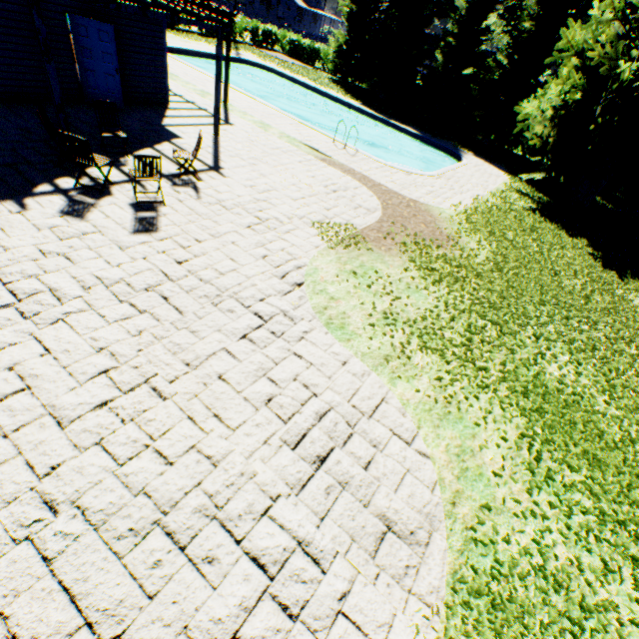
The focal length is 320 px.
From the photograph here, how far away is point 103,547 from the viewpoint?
299 centimetres

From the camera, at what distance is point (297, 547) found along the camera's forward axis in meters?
3.38

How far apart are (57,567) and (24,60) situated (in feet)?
42.1

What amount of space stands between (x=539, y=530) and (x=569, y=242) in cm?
1333

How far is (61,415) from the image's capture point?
145 inches

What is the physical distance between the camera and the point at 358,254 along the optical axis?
26.8ft

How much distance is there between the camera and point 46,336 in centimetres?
434

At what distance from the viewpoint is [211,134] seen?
11570 millimetres

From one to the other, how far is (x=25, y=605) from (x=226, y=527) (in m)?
1.61

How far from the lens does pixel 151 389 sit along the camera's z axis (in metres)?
4.19

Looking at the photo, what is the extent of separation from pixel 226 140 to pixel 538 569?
1360cm

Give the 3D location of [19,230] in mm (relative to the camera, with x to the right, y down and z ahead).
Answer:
(-5293, -1577, 5637)

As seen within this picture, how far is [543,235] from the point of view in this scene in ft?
43.7

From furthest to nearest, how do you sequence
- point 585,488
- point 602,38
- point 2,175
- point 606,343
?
point 602,38
point 606,343
point 2,175
point 585,488

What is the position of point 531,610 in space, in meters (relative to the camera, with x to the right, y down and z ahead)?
(2.30, 3.16, 3.47)

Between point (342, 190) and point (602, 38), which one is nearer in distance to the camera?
point (342, 190)

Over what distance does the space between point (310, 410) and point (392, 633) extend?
7.98 ft

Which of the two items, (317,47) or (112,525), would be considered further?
(317,47)

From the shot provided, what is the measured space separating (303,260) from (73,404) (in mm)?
4937

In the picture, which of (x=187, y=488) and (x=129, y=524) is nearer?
(x=129, y=524)

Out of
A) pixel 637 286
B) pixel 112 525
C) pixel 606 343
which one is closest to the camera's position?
pixel 112 525

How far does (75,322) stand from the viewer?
461 centimetres

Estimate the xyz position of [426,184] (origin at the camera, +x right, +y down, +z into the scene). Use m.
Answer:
(4.77, -6.01, 14.19)
